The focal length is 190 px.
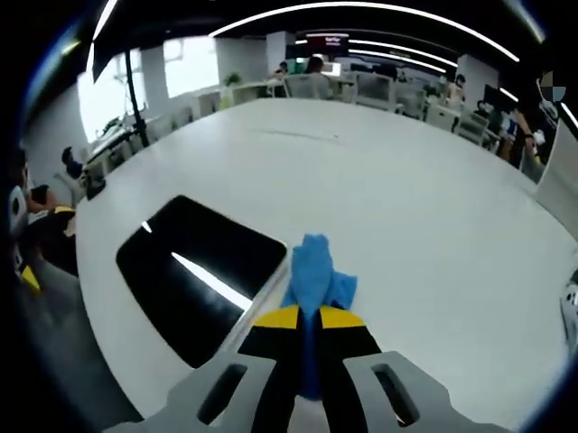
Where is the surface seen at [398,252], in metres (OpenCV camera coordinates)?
(0.115, 0.036, 0.198)

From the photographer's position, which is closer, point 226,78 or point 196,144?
point 196,144

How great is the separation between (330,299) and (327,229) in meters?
0.118

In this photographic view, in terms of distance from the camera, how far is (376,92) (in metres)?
1.524

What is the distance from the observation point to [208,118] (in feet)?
2.417

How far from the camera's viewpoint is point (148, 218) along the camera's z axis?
24.9 cm

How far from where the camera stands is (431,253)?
193 mm

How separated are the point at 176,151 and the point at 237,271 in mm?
492

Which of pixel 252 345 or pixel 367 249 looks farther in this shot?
pixel 367 249

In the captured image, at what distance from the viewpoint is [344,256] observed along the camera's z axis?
0.197m

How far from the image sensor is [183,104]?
130.57 inches

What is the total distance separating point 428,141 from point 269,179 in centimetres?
56.4

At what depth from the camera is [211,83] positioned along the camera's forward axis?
11.826ft

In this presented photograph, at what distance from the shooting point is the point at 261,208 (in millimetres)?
256

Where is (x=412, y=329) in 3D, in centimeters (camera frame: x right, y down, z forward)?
(10.5, 10.1, 13.3)

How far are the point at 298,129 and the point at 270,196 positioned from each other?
31.8 centimetres

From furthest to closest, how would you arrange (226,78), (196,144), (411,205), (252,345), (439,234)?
(226,78) → (196,144) → (411,205) → (439,234) → (252,345)

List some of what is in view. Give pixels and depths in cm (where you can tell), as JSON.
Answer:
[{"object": "mirror", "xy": [194, 271]}, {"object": "blue cleaning cloth", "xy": [314, 275], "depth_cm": 12.0}, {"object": "white worktop", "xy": [424, 207], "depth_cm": 25.3}]
